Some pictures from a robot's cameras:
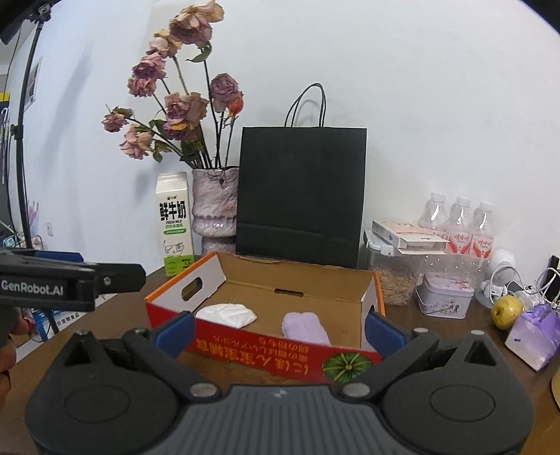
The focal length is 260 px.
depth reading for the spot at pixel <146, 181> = 72.0 centimeters
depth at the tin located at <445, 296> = 41.5 centimeters
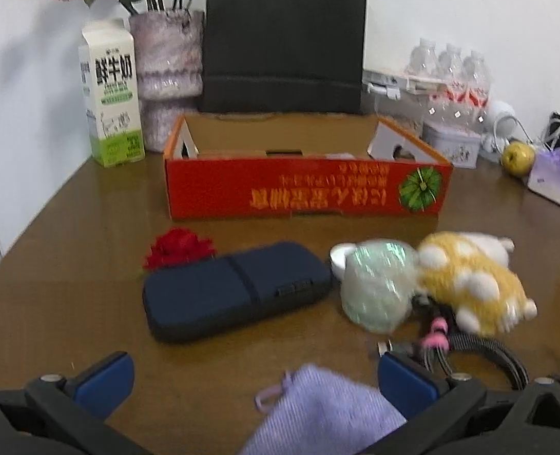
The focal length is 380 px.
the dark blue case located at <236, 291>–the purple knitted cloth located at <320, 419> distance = 10.8 centimeters
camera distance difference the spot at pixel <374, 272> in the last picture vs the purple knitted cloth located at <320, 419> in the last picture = 6.2 centimeters
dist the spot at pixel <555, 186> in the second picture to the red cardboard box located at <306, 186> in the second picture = 48.3 centimeters
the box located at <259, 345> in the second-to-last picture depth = 29.4 centimeters
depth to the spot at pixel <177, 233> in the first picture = 54.2 centimeters
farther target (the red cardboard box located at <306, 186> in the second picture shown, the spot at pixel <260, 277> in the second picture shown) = the red cardboard box located at <306, 186> in the second picture shown
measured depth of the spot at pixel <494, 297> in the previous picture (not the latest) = 43.5 centimeters
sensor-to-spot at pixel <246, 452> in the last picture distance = 17.4 centimeters
